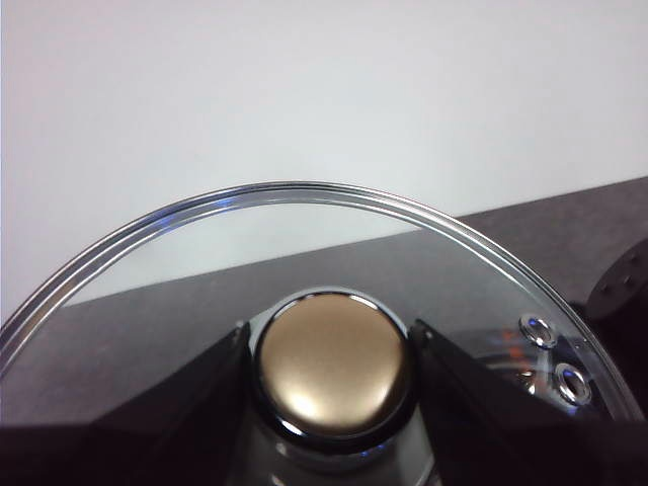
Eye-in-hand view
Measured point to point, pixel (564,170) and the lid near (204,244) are 71.9 cm apart.
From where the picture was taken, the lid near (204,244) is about 85.4 cm away.
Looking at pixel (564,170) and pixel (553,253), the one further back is pixel (564,170).
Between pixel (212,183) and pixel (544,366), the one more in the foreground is pixel (544,366).
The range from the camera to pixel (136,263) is 85.3 cm.
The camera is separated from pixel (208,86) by 75.2 cm.
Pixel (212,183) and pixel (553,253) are 60.2 cm apart.
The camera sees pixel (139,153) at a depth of 76.8 cm.
